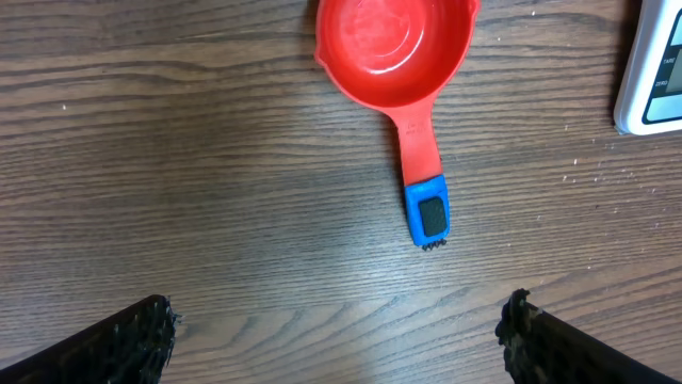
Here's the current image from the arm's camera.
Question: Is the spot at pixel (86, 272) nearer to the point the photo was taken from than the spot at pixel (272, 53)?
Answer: No

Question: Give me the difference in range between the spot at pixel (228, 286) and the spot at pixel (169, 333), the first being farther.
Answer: 4.6 inches

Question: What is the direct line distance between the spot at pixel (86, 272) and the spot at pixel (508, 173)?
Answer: 9.9 inches

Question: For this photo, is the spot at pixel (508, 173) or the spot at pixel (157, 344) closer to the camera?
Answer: The spot at pixel (157, 344)

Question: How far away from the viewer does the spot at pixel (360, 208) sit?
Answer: 7.9 inches

